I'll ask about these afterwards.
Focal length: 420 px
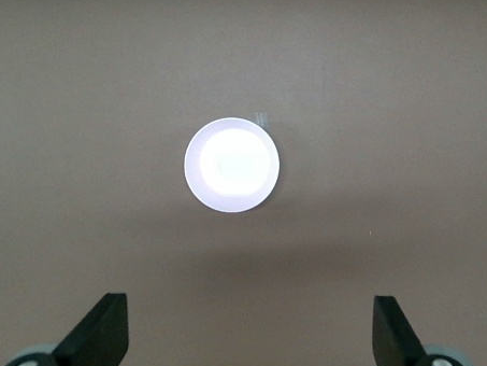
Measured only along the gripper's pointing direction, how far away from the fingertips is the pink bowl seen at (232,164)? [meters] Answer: 0.405 metres.
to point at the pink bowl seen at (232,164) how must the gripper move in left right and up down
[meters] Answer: Left: 0.053 metres / up: 0.002 metres.
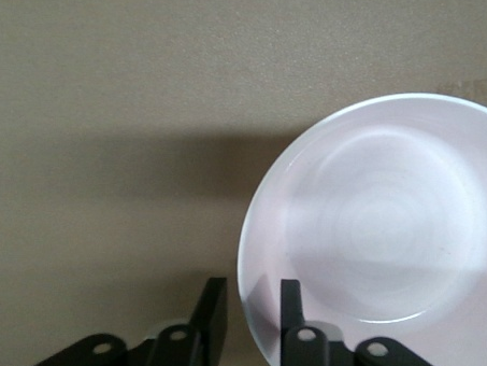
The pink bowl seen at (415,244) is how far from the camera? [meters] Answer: 0.186 metres.
